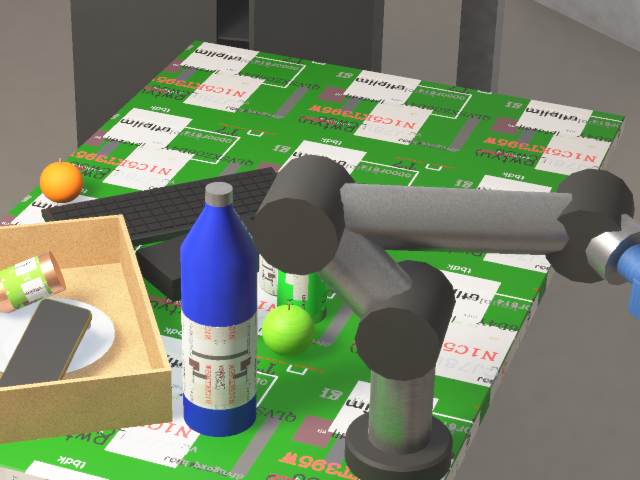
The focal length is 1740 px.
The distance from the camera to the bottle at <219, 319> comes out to one hundred ninety-seven centimetres.
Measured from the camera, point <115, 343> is two hundred twenty-two centimetres away.
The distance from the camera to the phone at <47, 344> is two hundred thirteen centimetres.
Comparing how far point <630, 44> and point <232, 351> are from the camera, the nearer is point <232, 351>.
